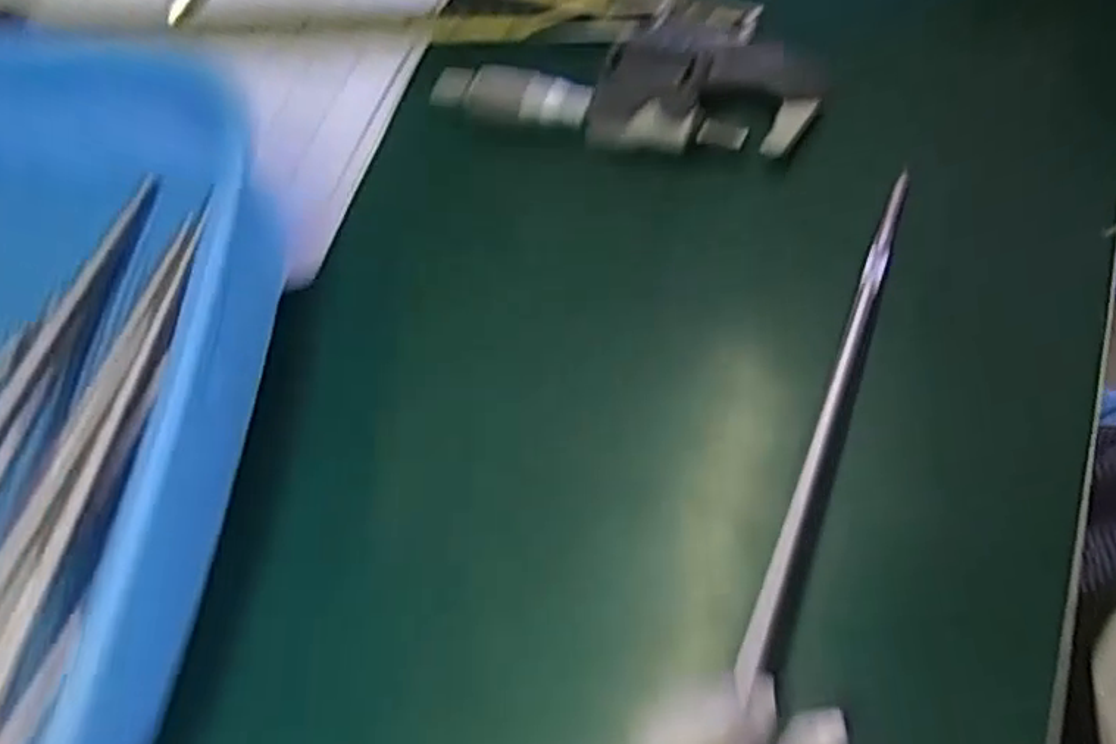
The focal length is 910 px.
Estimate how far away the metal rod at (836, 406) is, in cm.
31.7
